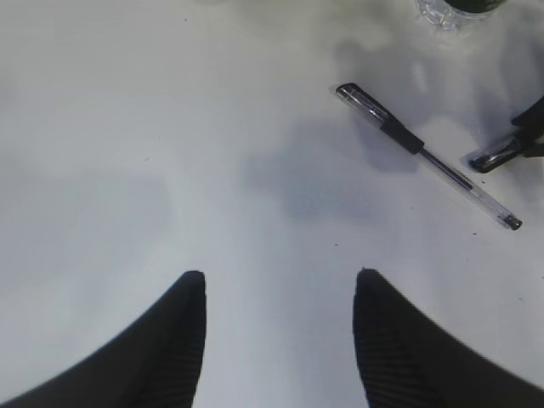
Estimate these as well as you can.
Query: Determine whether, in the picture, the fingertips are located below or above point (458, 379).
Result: Above
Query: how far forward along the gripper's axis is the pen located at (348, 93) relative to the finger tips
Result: About 18.5 cm
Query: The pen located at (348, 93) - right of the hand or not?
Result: Yes
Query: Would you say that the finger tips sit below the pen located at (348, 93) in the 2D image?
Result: Yes
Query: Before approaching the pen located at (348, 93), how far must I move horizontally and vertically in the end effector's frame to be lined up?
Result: 4.8 cm to the right and 3.3 cm up
